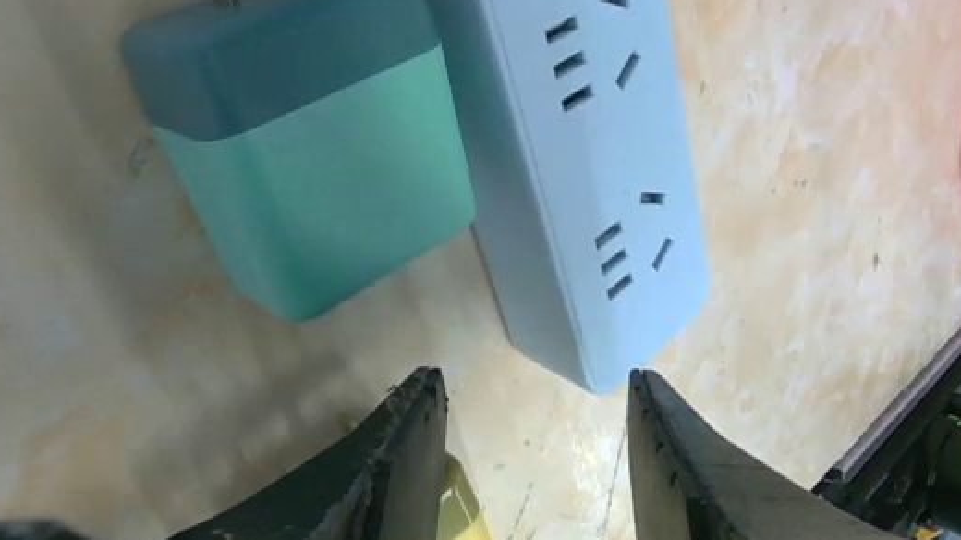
From the fingertips, the distance to the teal plug comes to seven centimetres.
